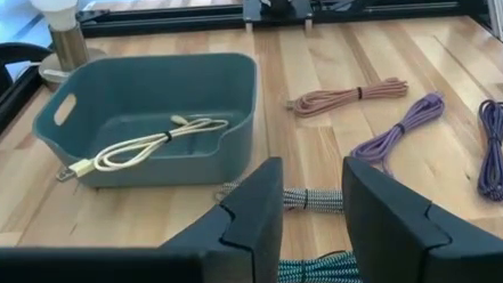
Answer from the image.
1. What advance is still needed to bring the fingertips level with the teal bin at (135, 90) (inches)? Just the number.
13.1
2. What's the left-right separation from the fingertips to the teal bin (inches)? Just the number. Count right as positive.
-7.4
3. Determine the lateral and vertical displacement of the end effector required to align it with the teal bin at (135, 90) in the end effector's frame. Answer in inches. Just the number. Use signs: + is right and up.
[-7.4, -2.9]
